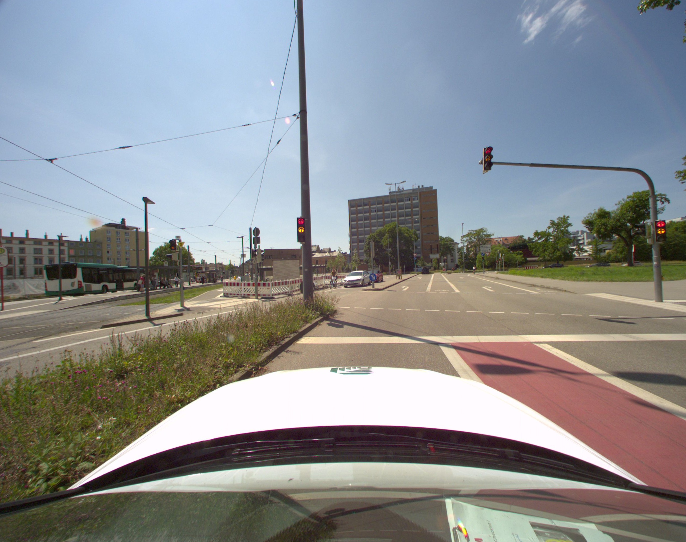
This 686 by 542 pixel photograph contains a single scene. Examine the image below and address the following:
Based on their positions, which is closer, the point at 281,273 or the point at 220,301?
the point at 220,301

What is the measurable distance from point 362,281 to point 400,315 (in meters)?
14.7

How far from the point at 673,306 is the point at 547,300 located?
11.6 ft

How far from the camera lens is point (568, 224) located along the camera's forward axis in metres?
73.0

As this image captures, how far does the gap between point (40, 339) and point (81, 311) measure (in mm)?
8637

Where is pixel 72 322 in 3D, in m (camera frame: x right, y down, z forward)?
(-10.93, 2.07, 10.20)

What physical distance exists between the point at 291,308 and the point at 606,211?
54.4 meters

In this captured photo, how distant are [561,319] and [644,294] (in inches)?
355

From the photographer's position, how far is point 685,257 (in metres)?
69.0

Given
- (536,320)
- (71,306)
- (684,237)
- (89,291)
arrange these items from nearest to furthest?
(536,320)
(71,306)
(89,291)
(684,237)

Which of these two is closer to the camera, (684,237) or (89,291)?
(89,291)

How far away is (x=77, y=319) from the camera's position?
1087 centimetres

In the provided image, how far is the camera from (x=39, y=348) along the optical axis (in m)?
6.26

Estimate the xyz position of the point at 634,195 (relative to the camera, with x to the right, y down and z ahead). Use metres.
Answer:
(40.96, -10.40, 36.64)

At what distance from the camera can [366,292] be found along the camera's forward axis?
55.1ft

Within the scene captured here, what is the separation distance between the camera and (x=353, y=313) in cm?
901

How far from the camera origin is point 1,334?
8.21m

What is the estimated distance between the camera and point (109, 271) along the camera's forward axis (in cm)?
2768

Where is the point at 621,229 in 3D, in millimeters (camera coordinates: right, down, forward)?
(40843, -5911, 38328)

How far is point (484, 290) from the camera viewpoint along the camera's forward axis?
663 inches

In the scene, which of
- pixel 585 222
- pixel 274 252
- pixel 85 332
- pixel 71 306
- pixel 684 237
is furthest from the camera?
pixel 684 237

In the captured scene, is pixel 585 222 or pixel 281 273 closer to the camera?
pixel 281 273

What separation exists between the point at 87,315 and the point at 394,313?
555 inches
